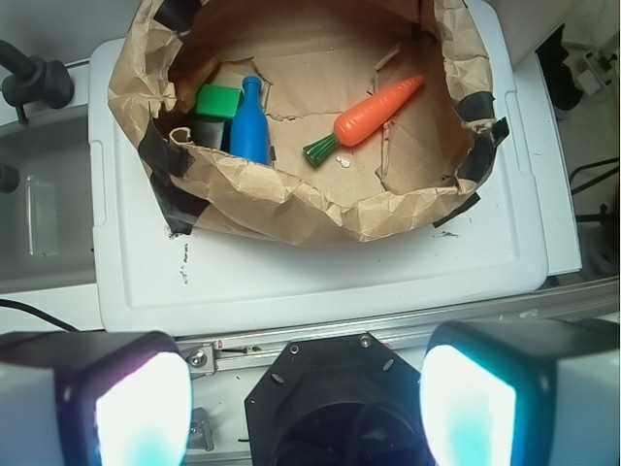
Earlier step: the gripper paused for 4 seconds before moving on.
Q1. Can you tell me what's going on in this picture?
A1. A robot's gripper is positioned by an open brown paper bag on a white plastic surface, with a few colourful objects lying inside the bag.

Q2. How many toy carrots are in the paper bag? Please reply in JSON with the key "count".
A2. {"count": 1}

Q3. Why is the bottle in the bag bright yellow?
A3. It's blue, not yellow.

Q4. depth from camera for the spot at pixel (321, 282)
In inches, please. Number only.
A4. 11

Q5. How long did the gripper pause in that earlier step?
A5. The gripper paused for 4 seconds.

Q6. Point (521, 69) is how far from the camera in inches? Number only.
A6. 12

